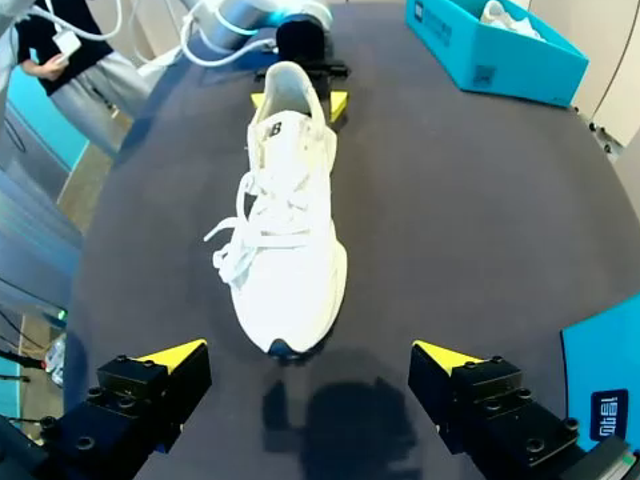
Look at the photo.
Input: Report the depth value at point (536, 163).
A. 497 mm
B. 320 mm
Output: B
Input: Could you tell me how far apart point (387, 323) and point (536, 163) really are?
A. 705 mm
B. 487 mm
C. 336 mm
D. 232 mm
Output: C
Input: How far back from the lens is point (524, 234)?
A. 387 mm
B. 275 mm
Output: B
